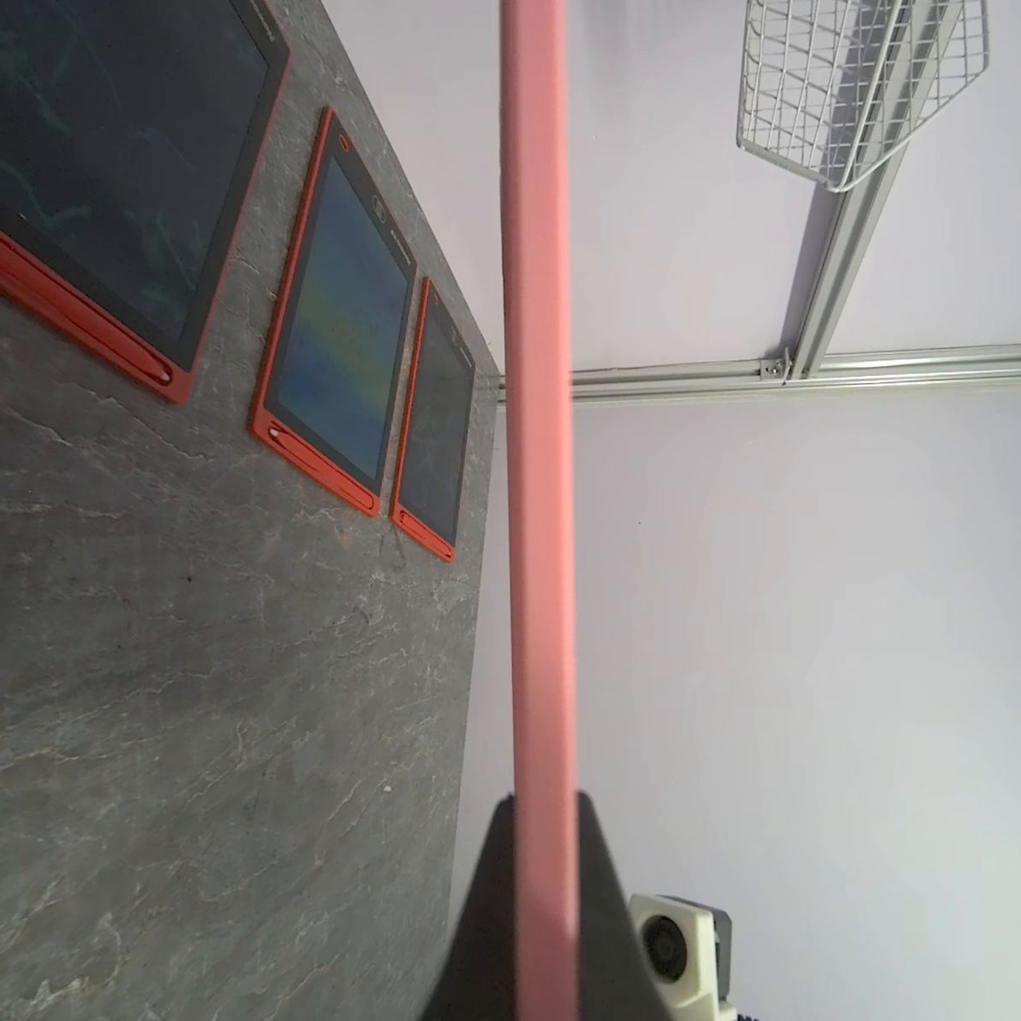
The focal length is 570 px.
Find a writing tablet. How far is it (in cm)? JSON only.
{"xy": [442, 363], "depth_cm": 57.1}
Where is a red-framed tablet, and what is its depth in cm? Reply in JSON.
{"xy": [328, 380], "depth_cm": 37.7}
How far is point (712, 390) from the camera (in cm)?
76.5
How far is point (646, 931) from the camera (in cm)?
22.6
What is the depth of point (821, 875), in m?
0.601
